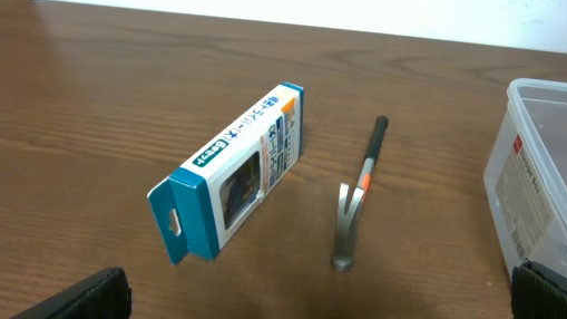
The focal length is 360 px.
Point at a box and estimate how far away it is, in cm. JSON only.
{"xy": [204, 200], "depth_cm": 22.4}
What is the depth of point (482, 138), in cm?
39.6
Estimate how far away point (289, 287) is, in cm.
25.2
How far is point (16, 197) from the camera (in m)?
0.294
